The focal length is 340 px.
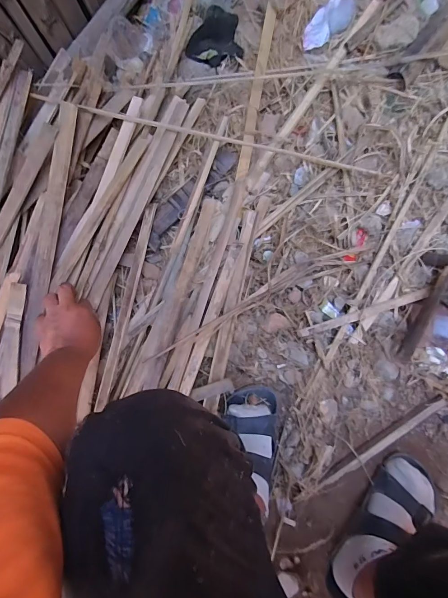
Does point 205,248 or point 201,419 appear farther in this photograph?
point 205,248

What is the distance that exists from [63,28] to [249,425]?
2.775 feet

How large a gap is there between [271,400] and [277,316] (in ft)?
0.518

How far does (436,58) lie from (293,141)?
1.007ft

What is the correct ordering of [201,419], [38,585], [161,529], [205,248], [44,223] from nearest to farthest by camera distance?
[38,585] < [161,529] < [201,419] < [44,223] < [205,248]

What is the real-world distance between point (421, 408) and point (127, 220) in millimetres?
626

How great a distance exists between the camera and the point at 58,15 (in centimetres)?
66.4

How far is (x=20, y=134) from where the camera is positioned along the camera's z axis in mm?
607

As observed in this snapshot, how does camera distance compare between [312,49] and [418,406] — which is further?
[312,49]

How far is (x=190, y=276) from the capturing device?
625 millimetres

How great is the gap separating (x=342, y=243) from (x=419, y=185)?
173mm

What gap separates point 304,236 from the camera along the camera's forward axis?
68.3cm

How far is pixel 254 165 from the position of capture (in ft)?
2.239

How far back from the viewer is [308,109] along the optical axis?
69.6 cm

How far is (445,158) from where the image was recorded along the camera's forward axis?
659 millimetres

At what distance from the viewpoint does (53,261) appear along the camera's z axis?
585 mm

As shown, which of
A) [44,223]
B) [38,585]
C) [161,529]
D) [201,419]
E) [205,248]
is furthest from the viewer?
[205,248]

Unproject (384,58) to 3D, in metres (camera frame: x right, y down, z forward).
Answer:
(0.315, -0.472, 0.697)

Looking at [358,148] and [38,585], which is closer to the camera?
[38,585]

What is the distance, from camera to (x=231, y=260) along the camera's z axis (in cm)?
61.6

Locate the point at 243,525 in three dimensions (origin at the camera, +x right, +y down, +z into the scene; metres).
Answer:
(0.017, 0.201, 0.304)

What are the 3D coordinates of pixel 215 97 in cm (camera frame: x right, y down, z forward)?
(-1.8, -41.7, 72.4)

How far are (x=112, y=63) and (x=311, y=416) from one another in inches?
32.22
